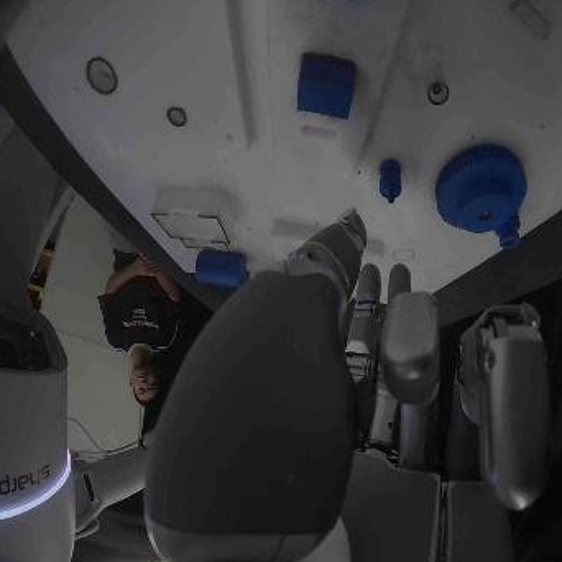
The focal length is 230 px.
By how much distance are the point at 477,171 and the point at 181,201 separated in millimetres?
213

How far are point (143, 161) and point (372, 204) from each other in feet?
0.593

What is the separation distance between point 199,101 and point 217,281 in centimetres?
18.6

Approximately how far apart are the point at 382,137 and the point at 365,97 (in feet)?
0.095

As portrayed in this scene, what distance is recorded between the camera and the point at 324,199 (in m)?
0.166

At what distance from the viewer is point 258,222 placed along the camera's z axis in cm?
21.0

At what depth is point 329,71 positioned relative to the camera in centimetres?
7.5

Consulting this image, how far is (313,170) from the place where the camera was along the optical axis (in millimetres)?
136

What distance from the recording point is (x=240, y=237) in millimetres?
239

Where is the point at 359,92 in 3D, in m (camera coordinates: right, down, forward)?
(0.032, -0.071, 0.085)

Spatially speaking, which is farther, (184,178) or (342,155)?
(184,178)

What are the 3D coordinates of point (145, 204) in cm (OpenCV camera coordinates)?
(-14.2, -6.6, 20.8)

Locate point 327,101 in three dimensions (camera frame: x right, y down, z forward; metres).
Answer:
(0.016, -0.058, 0.077)

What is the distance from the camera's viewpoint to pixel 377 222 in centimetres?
17.2

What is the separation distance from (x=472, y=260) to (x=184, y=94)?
0.864 feet

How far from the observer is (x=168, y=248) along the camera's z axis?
0.296 metres

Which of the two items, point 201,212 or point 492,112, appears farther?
point 201,212

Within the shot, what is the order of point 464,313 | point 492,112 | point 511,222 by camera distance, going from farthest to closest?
point 464,313 → point 511,222 → point 492,112

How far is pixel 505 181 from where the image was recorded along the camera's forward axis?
8.1 centimetres

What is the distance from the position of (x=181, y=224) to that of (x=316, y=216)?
120mm

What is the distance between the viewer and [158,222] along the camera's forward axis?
0.627ft

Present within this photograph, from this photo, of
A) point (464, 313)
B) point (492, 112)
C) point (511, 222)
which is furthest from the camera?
point (464, 313)

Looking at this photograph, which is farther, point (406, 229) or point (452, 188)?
point (406, 229)
